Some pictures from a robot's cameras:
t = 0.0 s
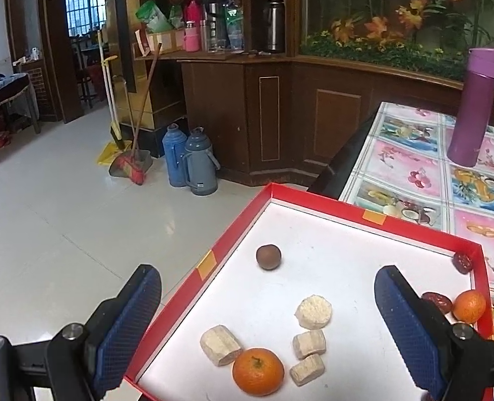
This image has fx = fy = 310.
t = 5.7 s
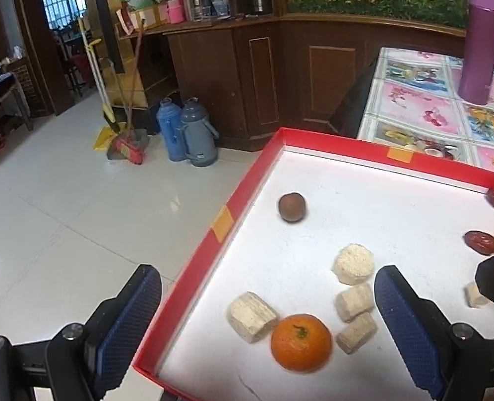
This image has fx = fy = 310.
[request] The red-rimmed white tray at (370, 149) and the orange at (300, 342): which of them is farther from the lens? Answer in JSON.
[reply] {"result": "red-rimmed white tray"}
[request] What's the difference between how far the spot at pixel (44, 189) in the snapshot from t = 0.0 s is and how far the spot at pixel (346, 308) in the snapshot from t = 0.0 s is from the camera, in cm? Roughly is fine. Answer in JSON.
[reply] {"result_cm": 161}
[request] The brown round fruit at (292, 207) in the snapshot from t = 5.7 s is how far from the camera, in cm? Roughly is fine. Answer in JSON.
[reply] {"result_cm": 24}
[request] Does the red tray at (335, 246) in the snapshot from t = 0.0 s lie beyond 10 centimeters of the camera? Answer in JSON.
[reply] {"result": true}
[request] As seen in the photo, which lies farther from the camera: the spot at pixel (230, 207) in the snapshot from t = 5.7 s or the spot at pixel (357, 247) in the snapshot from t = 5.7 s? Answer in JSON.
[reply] {"result": "spot at pixel (230, 207) in the snapshot from t = 5.7 s"}
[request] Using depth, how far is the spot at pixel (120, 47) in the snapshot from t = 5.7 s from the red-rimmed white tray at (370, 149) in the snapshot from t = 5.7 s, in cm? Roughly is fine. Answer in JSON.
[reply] {"result_cm": 193}
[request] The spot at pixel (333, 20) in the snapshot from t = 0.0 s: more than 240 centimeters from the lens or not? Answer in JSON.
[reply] {"result": false}
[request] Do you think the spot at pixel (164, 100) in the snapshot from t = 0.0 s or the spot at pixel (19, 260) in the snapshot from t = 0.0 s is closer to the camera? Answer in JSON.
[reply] {"result": "spot at pixel (19, 260) in the snapshot from t = 0.0 s"}
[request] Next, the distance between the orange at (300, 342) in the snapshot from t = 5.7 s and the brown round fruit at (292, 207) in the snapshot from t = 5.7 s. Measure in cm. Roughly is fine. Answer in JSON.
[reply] {"result_cm": 11}
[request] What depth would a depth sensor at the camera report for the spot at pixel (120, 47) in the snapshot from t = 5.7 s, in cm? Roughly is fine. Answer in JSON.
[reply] {"result_cm": 169}
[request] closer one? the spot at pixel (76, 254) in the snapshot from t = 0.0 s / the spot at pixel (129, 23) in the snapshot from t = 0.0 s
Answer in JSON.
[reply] {"result": "spot at pixel (76, 254) in the snapshot from t = 0.0 s"}
